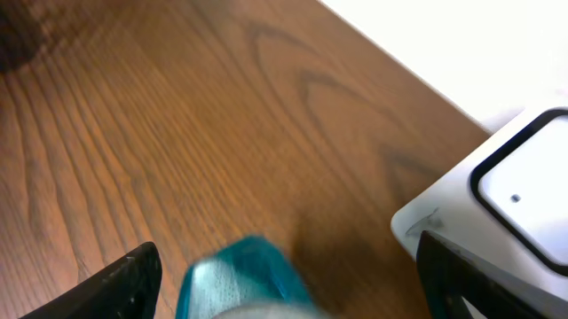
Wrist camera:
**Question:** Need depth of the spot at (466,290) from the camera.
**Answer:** 0.064 m

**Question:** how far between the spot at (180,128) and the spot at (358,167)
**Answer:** 0.156 m

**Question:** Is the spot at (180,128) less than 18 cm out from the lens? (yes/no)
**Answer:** No

